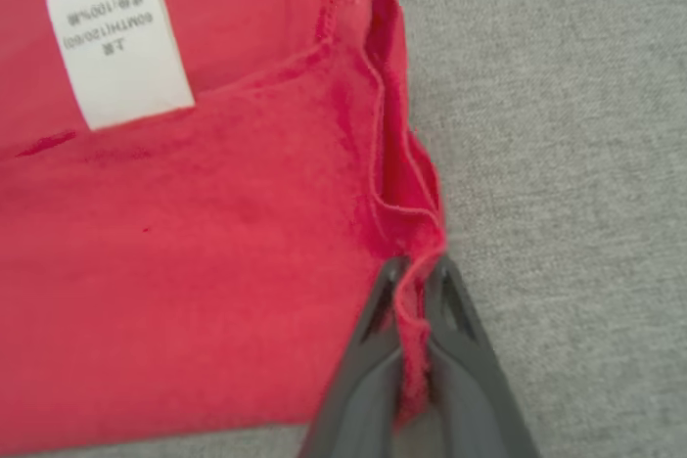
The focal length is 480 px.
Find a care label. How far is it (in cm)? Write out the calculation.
Location: (110, 16)
Edges: (66, 66), (173, 33)
Size in the image = sqrt((173 - 66)^2 + (66 - 33)^2) = 112 px
Actual size ≈ 2.6 cm
Distance from the camera = focal length * actual size / size in the image = 480 * 2.6 / 112 = 11.1 cm
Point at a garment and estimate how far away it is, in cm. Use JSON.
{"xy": [62, 285], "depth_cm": 10.6}
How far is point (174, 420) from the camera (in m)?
0.09
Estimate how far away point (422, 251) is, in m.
0.10
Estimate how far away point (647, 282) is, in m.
0.10
